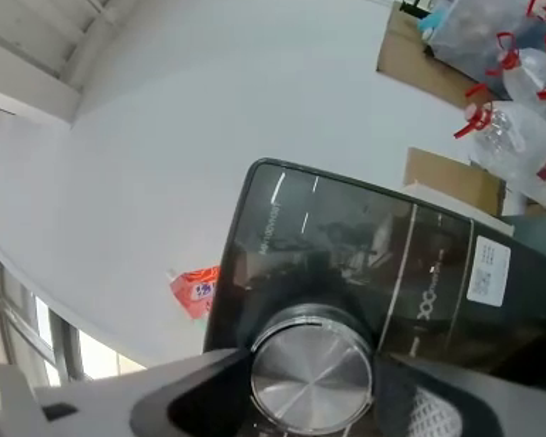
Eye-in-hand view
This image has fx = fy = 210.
Locate a round silver dial with one point.
column 314, row 375
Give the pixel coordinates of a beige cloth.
I can't tell, because I don't see any beige cloth.
